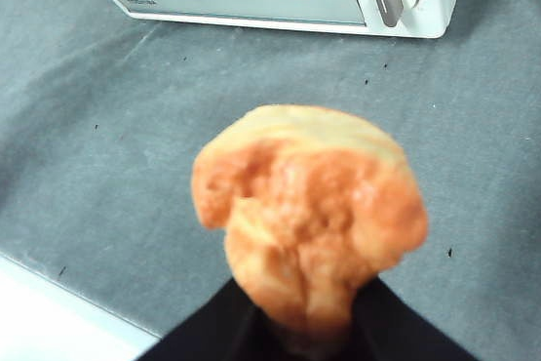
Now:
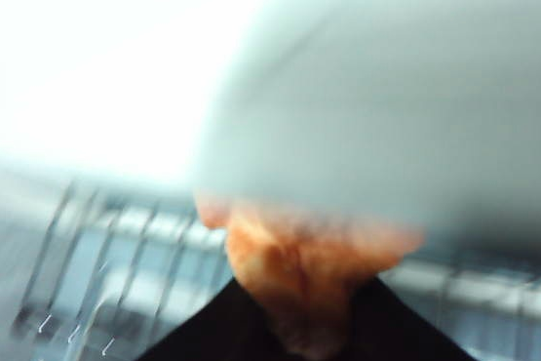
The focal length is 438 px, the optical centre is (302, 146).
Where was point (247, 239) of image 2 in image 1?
moved
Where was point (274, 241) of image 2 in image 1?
moved
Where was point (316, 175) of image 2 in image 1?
out of view
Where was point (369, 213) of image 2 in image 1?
out of view
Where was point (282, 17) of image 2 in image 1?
out of view
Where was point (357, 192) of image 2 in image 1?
out of view
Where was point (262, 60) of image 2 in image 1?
out of view
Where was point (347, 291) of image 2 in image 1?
on the gripper
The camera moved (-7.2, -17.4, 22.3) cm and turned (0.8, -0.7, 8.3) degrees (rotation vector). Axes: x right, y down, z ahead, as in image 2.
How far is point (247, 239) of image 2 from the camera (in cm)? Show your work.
Same point in image 1: it moved, so can't triangulate
Estimated depth ≈ 8.4 cm
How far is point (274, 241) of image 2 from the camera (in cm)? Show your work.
Same point in image 1: it moved, so can't triangulate
Estimated depth ≈ 8.2 cm
